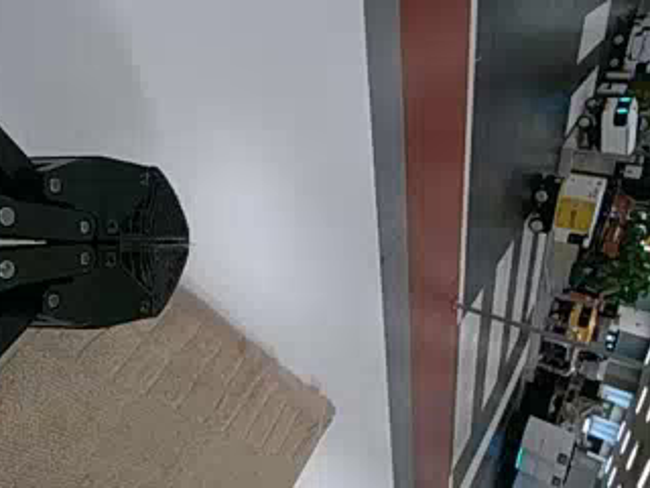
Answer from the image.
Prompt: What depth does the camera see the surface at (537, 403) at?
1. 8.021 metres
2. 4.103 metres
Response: 1

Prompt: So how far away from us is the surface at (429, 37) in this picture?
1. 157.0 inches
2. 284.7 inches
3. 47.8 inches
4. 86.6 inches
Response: 4

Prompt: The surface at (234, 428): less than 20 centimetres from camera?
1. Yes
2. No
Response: 2

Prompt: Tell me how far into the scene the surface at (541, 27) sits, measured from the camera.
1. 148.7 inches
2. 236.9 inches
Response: 1

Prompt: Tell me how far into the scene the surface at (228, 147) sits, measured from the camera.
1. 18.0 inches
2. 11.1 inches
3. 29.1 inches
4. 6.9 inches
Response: 2

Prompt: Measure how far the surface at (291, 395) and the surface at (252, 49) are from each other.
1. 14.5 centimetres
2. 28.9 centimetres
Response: 2

